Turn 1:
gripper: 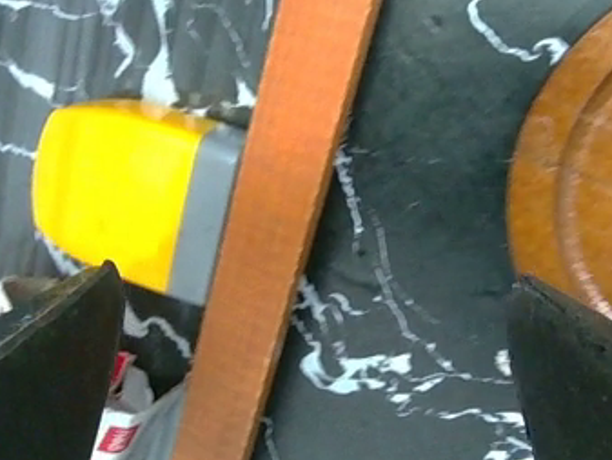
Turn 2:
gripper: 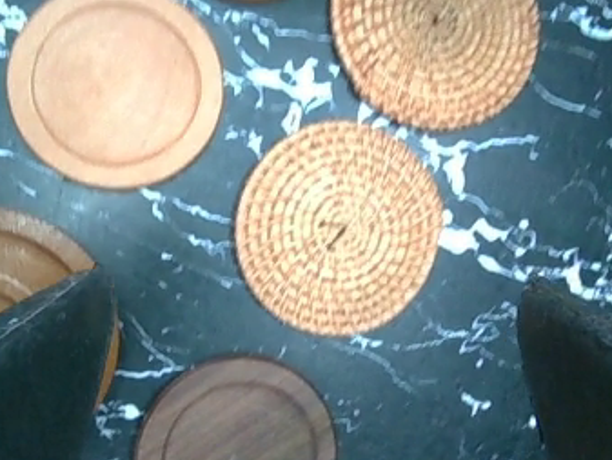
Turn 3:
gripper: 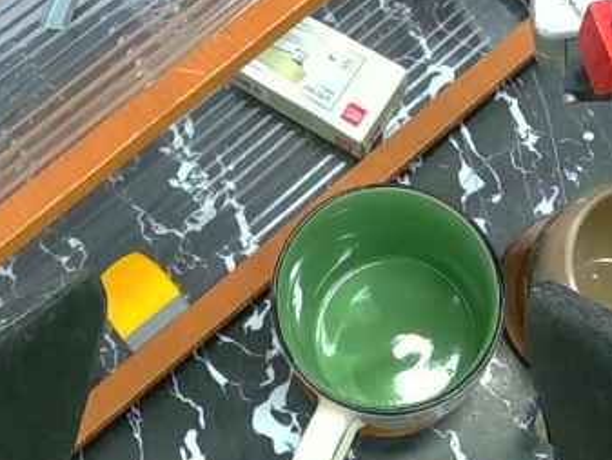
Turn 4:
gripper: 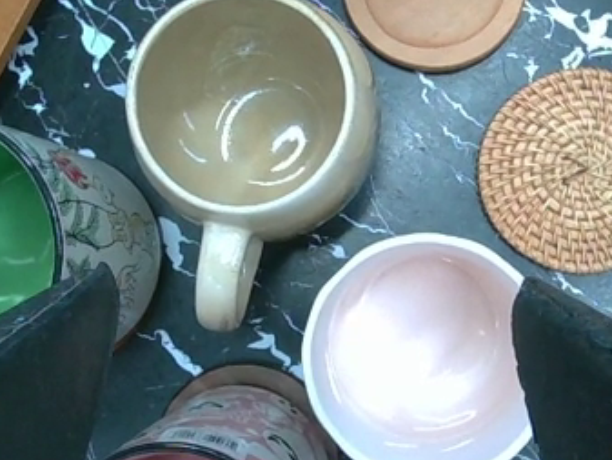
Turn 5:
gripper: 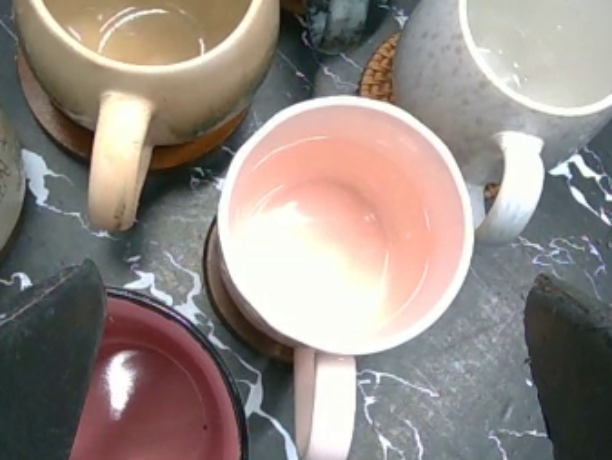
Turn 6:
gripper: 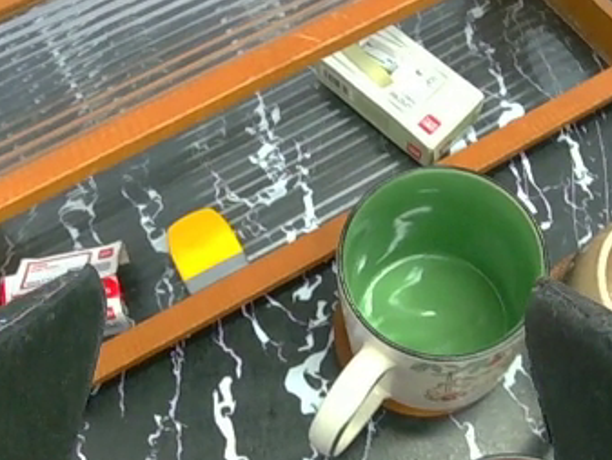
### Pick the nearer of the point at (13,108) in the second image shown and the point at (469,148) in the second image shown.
the point at (13,108) in the second image shown

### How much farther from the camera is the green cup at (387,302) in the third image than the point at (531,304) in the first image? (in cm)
27.4 centimeters

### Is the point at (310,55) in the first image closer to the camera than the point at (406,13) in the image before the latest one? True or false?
true

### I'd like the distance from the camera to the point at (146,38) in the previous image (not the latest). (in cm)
31.9 centimeters

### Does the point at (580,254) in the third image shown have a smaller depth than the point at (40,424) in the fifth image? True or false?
false

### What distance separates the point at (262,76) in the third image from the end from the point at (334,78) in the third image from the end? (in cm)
5.8 centimeters

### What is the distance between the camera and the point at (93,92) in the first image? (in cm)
19.8 centimeters

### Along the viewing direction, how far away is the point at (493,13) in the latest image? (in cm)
55.4 centimeters

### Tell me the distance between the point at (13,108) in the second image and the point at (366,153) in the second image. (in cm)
15.3 centimeters

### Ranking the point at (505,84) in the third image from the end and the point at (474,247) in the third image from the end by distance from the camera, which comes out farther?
the point at (505,84) in the third image from the end

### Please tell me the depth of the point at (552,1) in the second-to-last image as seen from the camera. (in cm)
29.9 centimeters

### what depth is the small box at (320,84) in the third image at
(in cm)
43.6 centimeters

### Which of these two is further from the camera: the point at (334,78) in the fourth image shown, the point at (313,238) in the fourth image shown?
the point at (313,238) in the fourth image shown

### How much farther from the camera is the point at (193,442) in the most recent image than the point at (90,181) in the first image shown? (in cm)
26.1 centimeters

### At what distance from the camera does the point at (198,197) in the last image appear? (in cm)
51.0 centimeters

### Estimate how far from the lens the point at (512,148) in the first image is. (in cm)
16.8 centimeters

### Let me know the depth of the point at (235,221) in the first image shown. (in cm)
16.9 centimeters

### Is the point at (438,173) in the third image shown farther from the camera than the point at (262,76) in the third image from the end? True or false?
true

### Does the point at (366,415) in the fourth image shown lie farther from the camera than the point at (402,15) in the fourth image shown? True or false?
false

